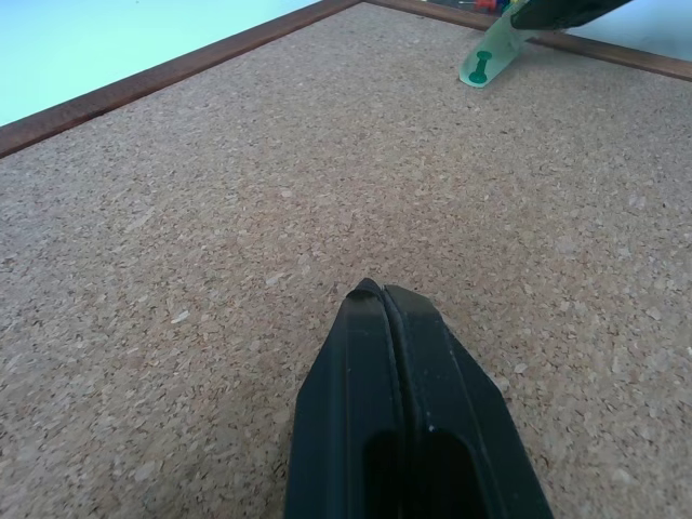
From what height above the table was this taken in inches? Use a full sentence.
The lens's height over the table is 3.6 in.

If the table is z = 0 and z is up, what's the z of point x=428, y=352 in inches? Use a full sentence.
Point x=428, y=352 is 1.1 in above the table.

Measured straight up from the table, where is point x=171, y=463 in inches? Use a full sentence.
Relative to the table, the height of point x=171, y=463 is 0.0 in.

